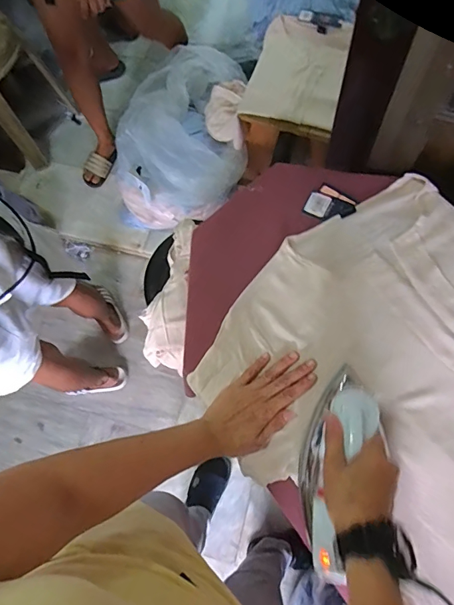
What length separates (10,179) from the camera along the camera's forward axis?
63.17 inches

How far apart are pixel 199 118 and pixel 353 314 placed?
100.7 cm

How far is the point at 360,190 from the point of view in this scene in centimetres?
62.9

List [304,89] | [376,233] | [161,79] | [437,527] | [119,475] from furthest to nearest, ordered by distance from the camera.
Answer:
[161,79] → [304,89] → [376,233] → [437,527] → [119,475]

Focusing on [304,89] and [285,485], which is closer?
[285,485]

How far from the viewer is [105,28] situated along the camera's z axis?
1721 millimetres

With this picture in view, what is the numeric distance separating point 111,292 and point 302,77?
965 millimetres

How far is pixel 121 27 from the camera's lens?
1.759 meters

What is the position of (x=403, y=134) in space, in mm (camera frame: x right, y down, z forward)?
(237, -225, 552)

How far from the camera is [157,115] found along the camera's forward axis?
1.229 m

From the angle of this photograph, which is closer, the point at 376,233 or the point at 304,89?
the point at 376,233

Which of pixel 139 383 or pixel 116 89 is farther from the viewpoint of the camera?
pixel 116 89

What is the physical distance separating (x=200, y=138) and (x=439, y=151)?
85.8 centimetres

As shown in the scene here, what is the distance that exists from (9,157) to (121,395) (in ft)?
3.372

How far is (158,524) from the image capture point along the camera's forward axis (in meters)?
0.490

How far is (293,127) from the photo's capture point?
3.483 feet

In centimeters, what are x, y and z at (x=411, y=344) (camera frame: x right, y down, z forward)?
(25.1, 5.8, 56.2)

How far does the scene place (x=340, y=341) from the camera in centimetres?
58.6

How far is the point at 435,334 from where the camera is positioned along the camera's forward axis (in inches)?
22.00

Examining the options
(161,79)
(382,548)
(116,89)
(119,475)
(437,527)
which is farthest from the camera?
(116,89)

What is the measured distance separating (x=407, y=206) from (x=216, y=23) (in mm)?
1063

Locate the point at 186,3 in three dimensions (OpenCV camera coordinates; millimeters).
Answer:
(-193, -1415, 1948)

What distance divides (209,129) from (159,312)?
2.206 feet
